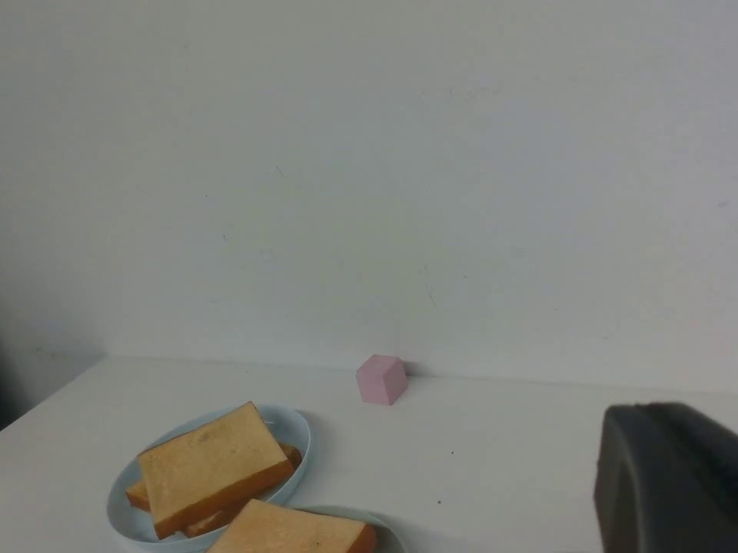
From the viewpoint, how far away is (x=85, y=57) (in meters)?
0.69

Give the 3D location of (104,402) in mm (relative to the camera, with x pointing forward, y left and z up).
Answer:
(838, 317, -152)

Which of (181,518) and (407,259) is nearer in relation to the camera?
(181,518)

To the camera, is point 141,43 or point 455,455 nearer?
point 455,455

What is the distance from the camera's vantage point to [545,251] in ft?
1.91

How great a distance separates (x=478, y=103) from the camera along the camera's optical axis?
0.54m

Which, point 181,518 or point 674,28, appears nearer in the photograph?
point 674,28

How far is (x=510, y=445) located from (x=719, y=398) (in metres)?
0.17

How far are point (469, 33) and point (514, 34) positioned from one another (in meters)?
0.03

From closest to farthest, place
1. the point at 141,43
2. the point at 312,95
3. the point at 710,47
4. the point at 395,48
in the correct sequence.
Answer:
the point at 710,47, the point at 395,48, the point at 312,95, the point at 141,43

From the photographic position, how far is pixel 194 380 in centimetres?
82.9

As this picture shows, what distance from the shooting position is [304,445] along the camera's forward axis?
0.63 meters

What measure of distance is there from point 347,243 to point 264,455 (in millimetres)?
211

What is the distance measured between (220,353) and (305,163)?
306mm

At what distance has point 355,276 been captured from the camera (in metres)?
0.68

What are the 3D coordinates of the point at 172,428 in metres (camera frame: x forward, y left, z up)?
(0.700, 0.197, -0.154)

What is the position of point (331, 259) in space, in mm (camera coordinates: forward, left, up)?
(687, 37, 17)

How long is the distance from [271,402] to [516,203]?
13.42 inches

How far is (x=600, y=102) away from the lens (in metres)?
0.50

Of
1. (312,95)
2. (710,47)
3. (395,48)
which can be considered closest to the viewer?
(710,47)

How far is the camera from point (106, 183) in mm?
776

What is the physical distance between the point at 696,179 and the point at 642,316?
125 millimetres

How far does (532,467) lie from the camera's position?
54.6 centimetres
